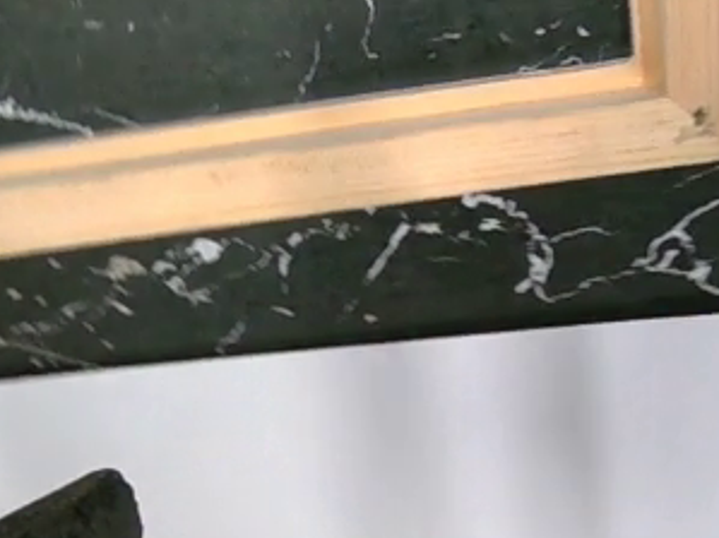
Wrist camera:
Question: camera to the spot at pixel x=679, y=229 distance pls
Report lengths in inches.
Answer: Depth: 9in.

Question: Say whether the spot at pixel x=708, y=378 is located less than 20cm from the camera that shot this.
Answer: no

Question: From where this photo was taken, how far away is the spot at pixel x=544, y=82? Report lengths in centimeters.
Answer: Its depth is about 22cm.

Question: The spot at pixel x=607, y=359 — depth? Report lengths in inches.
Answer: Estimated at 10in.

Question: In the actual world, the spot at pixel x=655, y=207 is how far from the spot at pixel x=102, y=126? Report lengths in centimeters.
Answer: It's about 13cm.

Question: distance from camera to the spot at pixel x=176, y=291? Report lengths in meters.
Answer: It's 0.27m away.

